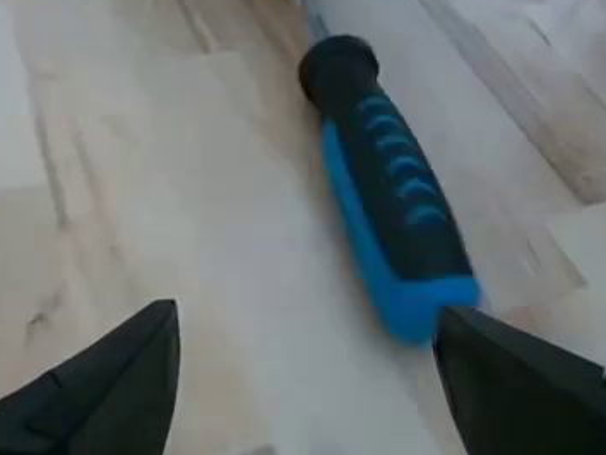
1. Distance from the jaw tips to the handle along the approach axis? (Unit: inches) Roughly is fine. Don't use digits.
Three inches.
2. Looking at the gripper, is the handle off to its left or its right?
Right.
